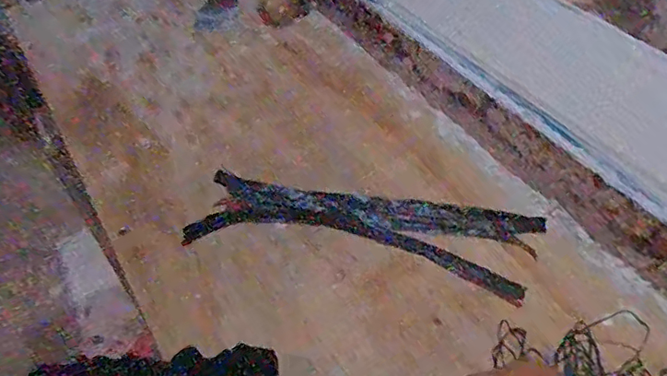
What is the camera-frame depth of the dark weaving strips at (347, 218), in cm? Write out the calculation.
Opposite edges: (183, 227), (525, 291)
Physical size across the view ~ 31.9 cm
Apparent size = sqrt((525 - 183)**2 + (291 - 227)**2) = 348 px
Focal length ~ 530 px
Depth = focal length * physical size / apparent size = 530 * 31.9 / 348 = 48.6 cm
